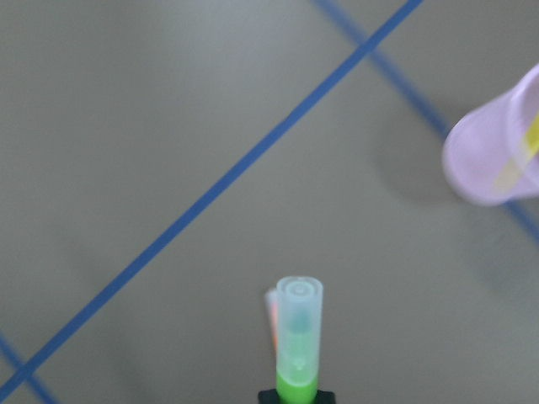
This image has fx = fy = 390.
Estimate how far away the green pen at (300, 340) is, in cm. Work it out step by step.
Real size: about 1.6 cm
Edges: (277, 340), (319, 340)
Size in pixels = 319 - 277 = 42 px
Depth = focal length * real size / size in pixels = 390 * 1.6 / 42 = 14.9 cm
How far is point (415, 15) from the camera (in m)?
0.37
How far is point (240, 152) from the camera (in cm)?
35.5
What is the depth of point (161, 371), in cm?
33.8
